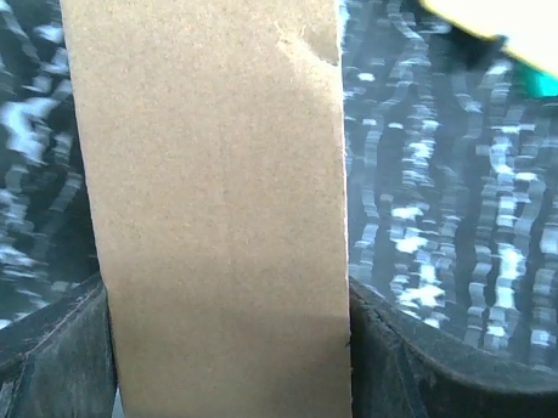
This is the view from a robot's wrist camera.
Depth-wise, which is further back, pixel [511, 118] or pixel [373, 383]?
pixel [511, 118]

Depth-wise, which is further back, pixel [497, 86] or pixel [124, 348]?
pixel [497, 86]

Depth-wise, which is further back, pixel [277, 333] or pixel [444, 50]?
pixel [444, 50]

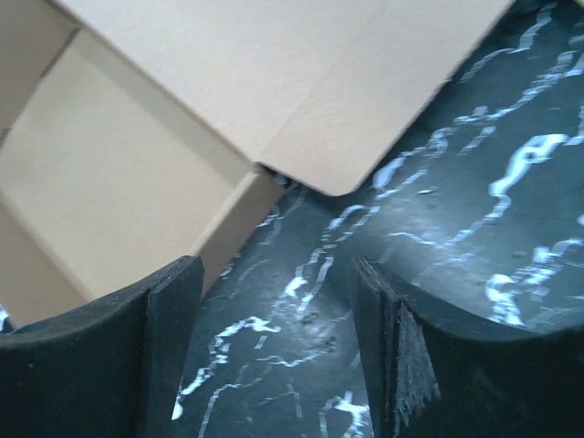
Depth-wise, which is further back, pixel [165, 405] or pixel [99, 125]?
pixel [99, 125]

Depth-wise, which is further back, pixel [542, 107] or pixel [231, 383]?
pixel [231, 383]

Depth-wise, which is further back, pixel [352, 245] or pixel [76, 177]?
pixel [76, 177]

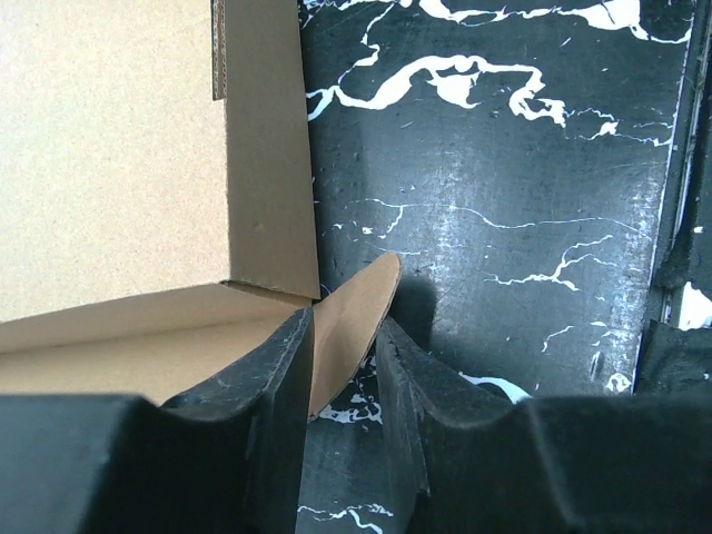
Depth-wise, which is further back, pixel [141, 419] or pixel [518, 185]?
pixel [518, 185]

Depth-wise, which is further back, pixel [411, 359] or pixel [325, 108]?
pixel [325, 108]

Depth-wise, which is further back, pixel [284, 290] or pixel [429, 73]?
pixel [429, 73]

